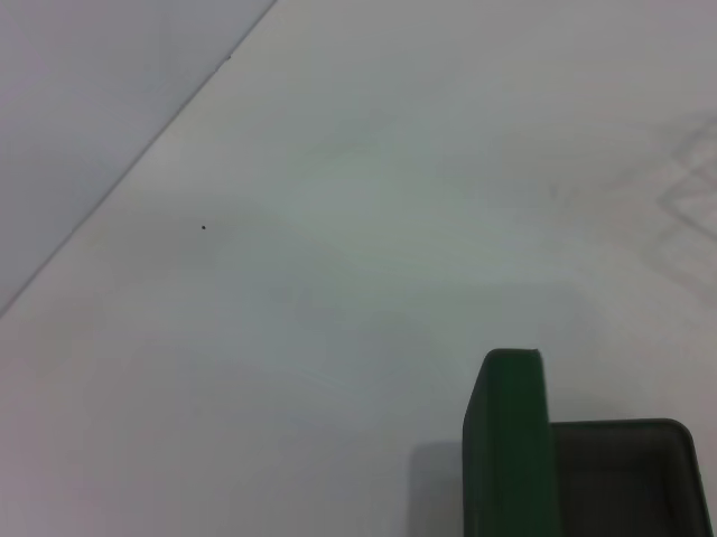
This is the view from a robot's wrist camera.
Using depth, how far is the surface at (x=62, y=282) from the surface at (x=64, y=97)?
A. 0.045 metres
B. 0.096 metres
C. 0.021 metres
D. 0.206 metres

B

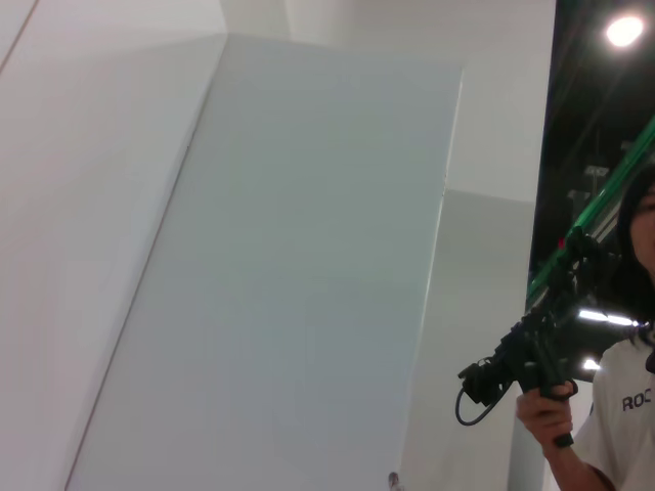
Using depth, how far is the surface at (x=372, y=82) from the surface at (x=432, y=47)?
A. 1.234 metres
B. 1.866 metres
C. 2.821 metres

B

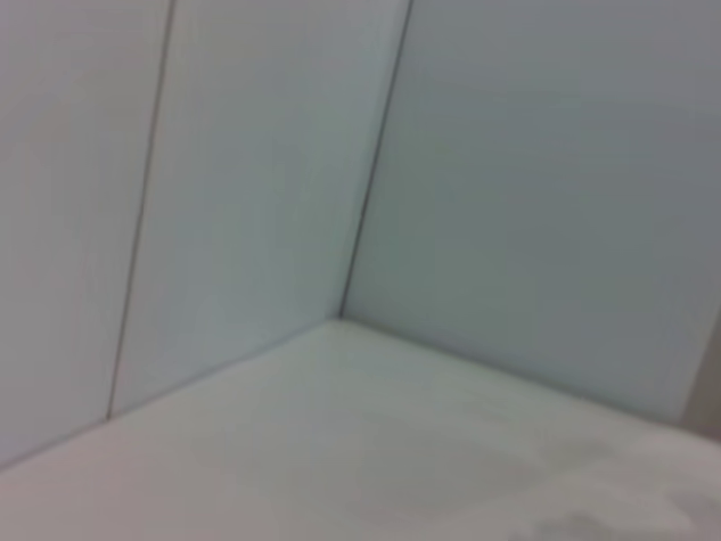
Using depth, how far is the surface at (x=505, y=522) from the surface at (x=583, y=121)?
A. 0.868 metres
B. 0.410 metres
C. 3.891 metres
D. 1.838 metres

B

